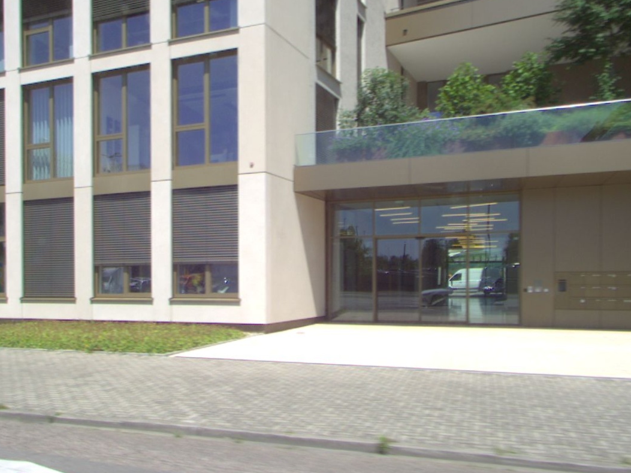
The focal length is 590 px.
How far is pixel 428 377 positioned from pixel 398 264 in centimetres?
1948

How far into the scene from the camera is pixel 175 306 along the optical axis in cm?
1610

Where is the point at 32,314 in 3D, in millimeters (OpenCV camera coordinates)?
(-8925, 2332, 17442)

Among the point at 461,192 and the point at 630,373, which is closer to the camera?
the point at 630,373

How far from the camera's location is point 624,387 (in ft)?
29.0

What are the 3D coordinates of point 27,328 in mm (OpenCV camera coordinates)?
(-6960, 2101, 13310)

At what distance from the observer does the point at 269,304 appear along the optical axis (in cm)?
1558

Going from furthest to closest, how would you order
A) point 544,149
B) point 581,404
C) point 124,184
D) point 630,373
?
1. point 124,184
2. point 544,149
3. point 630,373
4. point 581,404

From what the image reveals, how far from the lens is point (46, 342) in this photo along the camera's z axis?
40.6ft

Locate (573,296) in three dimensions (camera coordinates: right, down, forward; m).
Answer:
(7.06, 1.65, 17.45)

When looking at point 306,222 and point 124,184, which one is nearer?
point 124,184

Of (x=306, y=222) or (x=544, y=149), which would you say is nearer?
(x=544, y=149)

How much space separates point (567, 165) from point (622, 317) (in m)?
4.63

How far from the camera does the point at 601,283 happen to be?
17.3 m

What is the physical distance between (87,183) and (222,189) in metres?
4.43

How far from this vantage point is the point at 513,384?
889cm

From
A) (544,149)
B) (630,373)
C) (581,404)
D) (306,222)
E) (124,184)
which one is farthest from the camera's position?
(306,222)

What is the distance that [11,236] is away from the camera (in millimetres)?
17764

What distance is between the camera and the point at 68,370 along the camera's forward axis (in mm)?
9548

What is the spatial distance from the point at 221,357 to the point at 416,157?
8.10 m

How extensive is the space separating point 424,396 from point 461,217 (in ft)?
37.0

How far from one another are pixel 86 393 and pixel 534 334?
11.4m

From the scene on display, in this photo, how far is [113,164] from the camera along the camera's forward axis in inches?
720
